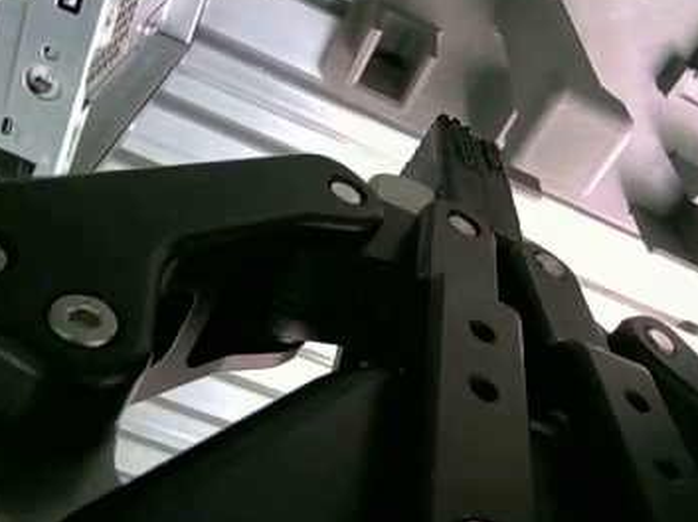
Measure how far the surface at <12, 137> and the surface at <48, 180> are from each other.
roughly 13.2 cm

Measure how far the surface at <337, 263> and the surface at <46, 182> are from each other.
roughly 4.1 cm

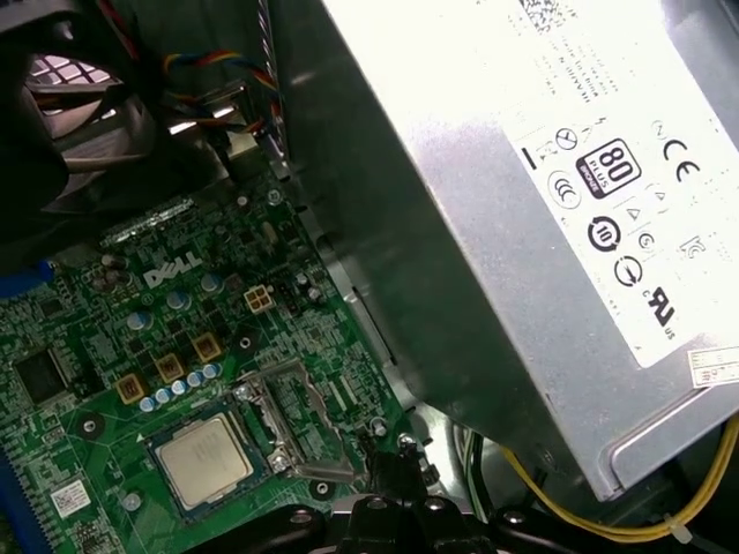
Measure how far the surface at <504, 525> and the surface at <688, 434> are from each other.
roughly 4.3 cm

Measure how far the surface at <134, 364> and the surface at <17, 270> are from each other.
roughly 6.5 cm

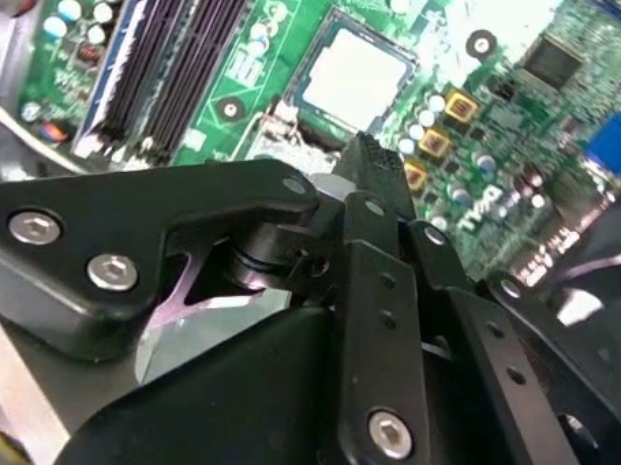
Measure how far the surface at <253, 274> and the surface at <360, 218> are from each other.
roughly 2.6 cm

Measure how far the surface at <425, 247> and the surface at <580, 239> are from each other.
roughly 10.9 cm

